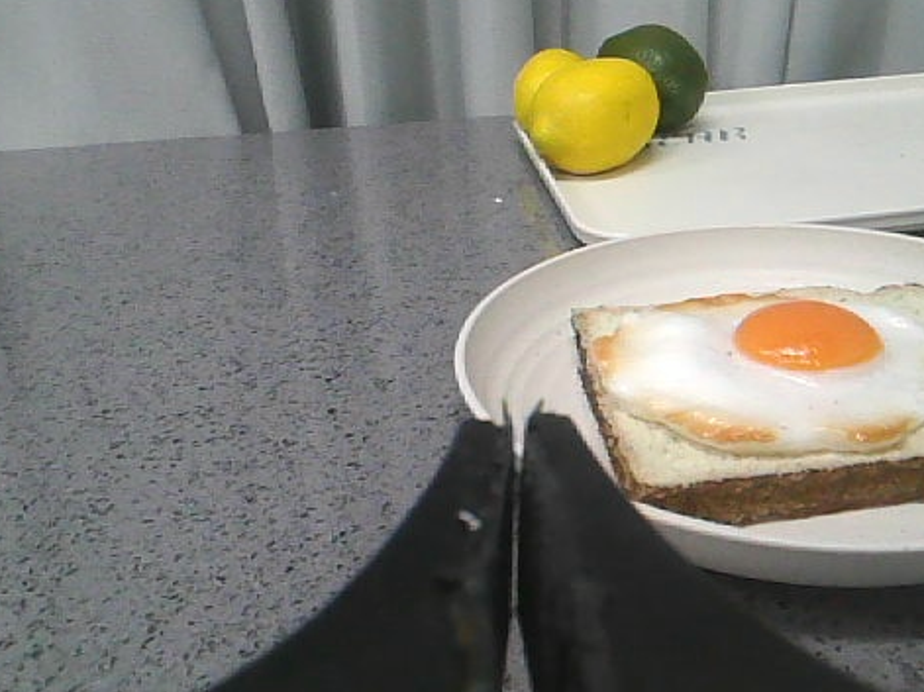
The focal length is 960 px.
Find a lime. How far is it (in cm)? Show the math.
Location: (671, 59)
Edges: (631, 30), (694, 115)
Span in pixels = √((694 - 631)² + (115 - 30)²) = 106 px
Real span ≈ 6.7 cm
Depth = focal length · real span / span in pixels = 960 · 6.7 / 106 = 60.7 cm
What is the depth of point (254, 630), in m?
0.226
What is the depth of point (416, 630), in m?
0.071
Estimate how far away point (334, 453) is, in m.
0.295
